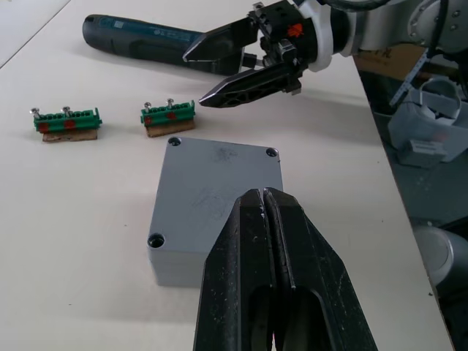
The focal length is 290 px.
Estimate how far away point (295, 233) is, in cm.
6.8
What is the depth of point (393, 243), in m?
0.216
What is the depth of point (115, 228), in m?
0.198
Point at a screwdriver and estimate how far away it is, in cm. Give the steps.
Pixel: (122, 36)
Opposite edges: (166, 62), (173, 27)
Span in pixels = √((173 − 166)² + (62 − 27)²) = 36 px
Actual span ≈ 3.6 cm
Distance from the camera = focal length × actual span ÷ span in pixels = 290 × 3.6 ÷ 36 = 29.0 cm
